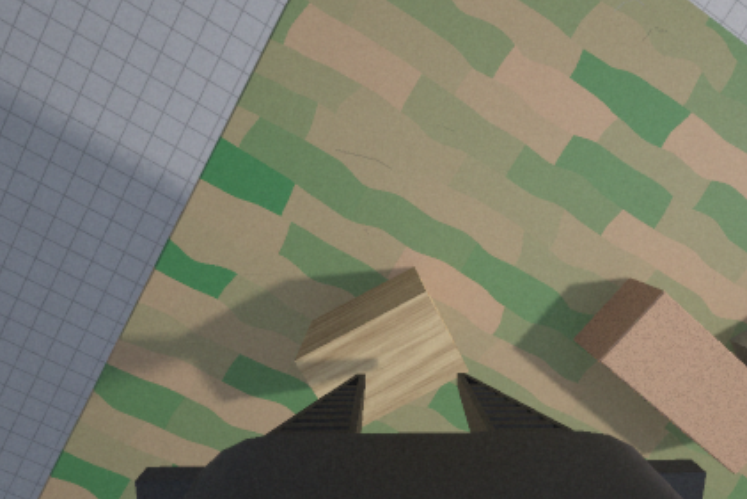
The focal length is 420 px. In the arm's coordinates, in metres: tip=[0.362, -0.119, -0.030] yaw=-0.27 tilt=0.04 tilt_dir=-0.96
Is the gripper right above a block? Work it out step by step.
Block: pixel (382, 347)
Where the gripper would land: (406, 354)
Offset right in the picture ≈ -0.010 m
Offset up in the picture ≈ 0.003 m
Picture right, in the arm's axes = (cos(yaw), sin(yaw)) = (cos(-0.27), sin(-0.27)) = (0.964, -0.267)
Picture up, in the arm's axes = (-sin(yaw), cos(yaw)) = (0.267, 0.964)
Move = offset right × picture right + offset up × picture up = -0.010 × (0.964, -0.267) + 0.003 × (0.267, 0.964) = (-0.009, 0.006) m
Goal = tip + move = (0.362, -0.119) + (-0.009, 0.006) = (0.353, -0.113) m
Distance to move = √((-0.009)² + 0.006²) = 0.011 m
Lined up (within 0.02 m)? 0.011 < 0.02, so yes
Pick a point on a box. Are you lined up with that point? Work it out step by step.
Box: pixel (685, 373)
Where the gripper would land: (406, 354)
Offset right in the picture ≈ 0.152 m
Offset up in the picture ≈ -0.023 m
Picture right, in the arm's axes = (cos(yaw), sin(yaw)) = (cos(-0.27), sin(-0.27)) = (0.964, -0.267)
Picture up, in the arm's axes = (-sin(yaw), cos(yaw)) = (0.267, 0.964)
Move = offset right × picture right + offset up × picture up = 0.152 × (0.964, -0.267) + (-0.023) × (0.267, 0.964) = (0.140, -0.063) m
Goal = tip + move = (0.362, -0.119) + (0.140, -0.063) = (0.502, -0.182) m
Distance to move = √(0.140² + (-0.063)²) = 0.154 m
Lined up (within 0.02 m)? 0.154 ≥ 0.02, so no
